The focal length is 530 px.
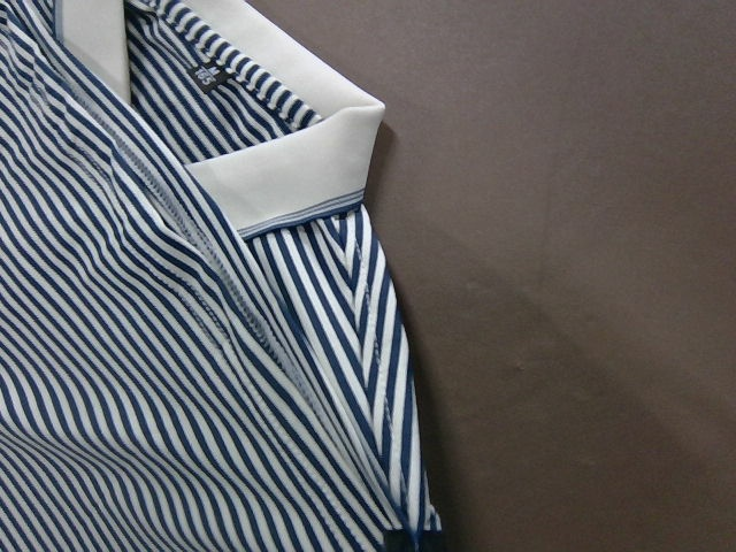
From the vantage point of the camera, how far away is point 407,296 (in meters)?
0.212

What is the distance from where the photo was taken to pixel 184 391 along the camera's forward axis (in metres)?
0.215

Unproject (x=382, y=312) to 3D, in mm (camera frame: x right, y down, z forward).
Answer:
(5, 15, 203)

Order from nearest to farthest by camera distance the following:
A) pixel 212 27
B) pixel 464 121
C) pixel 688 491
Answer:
pixel 688 491 < pixel 464 121 < pixel 212 27

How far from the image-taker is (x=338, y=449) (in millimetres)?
195

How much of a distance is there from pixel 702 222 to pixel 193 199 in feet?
0.647

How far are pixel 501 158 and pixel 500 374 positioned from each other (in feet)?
0.275

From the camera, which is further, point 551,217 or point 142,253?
point 142,253

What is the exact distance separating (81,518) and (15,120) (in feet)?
0.622

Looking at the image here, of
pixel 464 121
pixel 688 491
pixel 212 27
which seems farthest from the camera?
pixel 212 27

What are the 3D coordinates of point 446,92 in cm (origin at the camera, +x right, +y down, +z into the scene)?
(3.2, -7.4, 21.7)

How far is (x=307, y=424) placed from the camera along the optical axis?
198 millimetres

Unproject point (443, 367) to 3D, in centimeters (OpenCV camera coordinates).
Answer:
(2.9, 3.6, 20.6)

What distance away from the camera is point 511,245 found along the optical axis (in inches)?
8.05

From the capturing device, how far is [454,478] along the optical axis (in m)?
0.200

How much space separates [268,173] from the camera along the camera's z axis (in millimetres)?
222

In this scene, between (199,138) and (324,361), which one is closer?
(324,361)

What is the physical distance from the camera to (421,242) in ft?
0.699

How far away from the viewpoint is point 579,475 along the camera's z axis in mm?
190

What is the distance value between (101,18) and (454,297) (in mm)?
211

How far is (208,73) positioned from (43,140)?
88 mm

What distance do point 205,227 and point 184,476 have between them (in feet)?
0.331

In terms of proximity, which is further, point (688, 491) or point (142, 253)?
point (142, 253)
